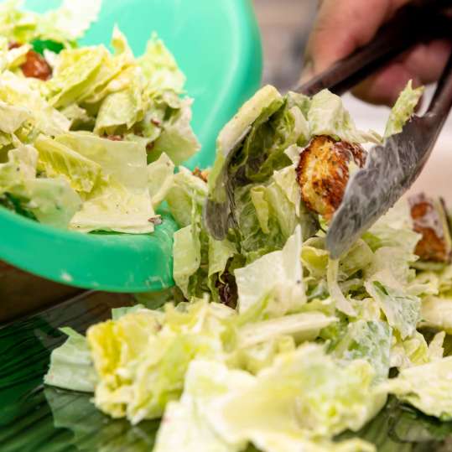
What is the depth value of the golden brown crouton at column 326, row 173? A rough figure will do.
It's roughly 0.48 meters from the lens.
